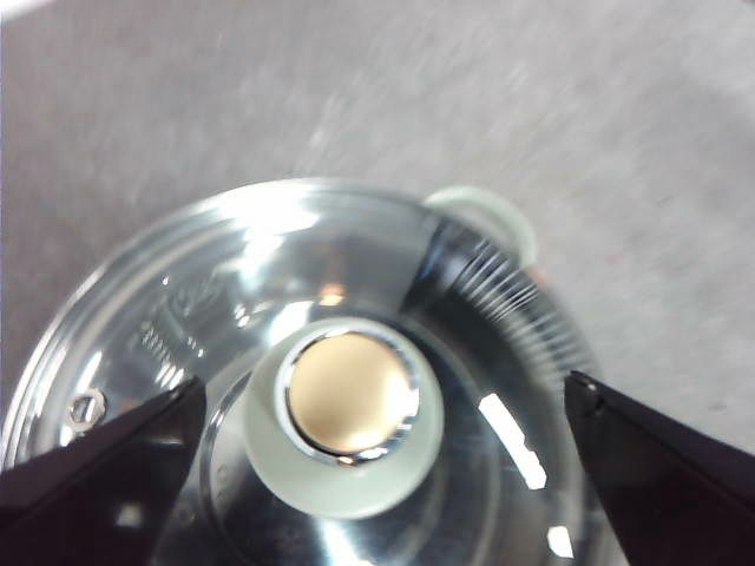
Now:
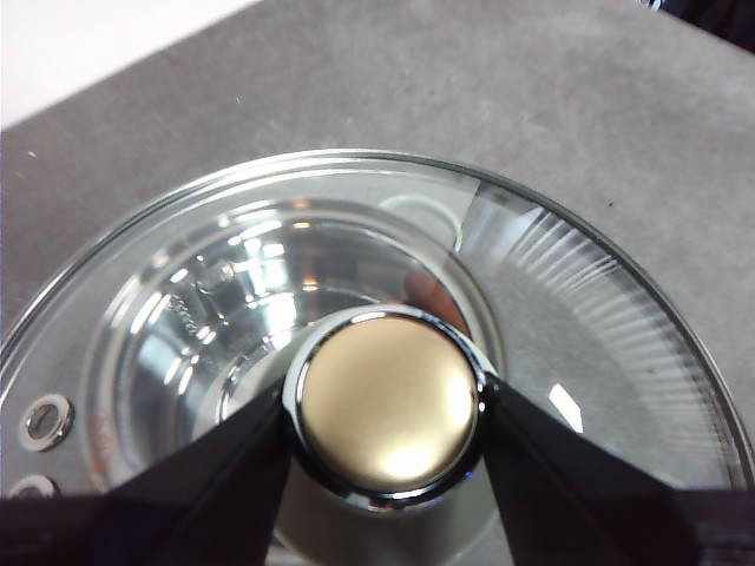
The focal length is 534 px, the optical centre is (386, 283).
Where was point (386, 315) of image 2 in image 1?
moved
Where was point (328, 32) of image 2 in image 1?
out of view
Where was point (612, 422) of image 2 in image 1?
hidden
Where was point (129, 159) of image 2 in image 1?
[79, 107]
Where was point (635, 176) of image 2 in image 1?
[691, 164]
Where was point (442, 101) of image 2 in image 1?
[470, 57]
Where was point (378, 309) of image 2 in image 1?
moved
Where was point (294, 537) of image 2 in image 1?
moved
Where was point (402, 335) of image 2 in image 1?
moved
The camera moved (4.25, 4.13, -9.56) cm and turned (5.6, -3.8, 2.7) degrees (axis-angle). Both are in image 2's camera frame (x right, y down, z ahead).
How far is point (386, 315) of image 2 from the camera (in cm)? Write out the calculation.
In image 1: it moved, so can't triangulate
Estimated depth ≈ 11.6 cm
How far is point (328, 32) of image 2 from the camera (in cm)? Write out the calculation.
In image 1: out of view, so can't triangulate
Estimated depth ≈ 70.2 cm
